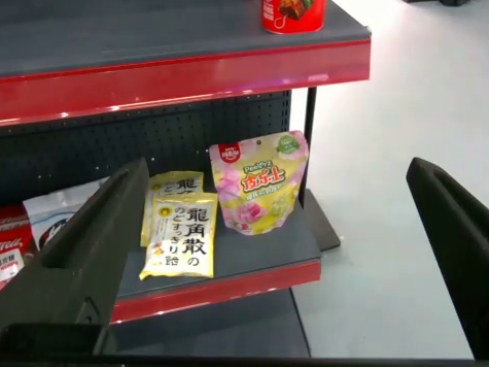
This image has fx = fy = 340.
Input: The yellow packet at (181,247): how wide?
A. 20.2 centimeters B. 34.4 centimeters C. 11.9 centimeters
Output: C. 11.9 centimeters
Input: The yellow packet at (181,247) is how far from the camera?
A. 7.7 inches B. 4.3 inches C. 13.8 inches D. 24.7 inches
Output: D. 24.7 inches
